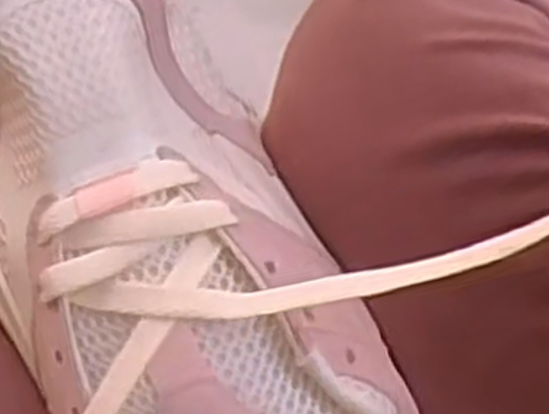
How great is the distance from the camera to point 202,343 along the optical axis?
10.62 inches

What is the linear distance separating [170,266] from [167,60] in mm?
66

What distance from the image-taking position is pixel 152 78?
0.962 feet

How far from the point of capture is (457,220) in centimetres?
29.0

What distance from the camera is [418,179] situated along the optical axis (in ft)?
0.956

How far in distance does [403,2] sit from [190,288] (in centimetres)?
11.0

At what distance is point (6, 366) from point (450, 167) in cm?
14.1

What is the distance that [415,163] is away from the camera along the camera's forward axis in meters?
0.291

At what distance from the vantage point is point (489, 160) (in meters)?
0.287

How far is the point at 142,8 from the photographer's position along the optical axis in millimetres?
285

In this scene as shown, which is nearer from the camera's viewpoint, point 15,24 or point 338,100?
point 15,24

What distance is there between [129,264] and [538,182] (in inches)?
4.49

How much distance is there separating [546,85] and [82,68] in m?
0.133

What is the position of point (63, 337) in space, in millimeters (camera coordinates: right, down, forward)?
(-56, 35, 271)

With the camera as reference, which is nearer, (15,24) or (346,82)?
(15,24)

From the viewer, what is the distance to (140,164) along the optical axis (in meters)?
0.274

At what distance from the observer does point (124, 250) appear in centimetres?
26.8

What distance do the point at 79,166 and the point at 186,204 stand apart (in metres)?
0.030

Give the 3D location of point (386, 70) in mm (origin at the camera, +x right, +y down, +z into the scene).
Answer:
(32, -39, 301)

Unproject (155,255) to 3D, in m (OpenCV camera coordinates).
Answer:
(-0.031, 0.013, 0.269)
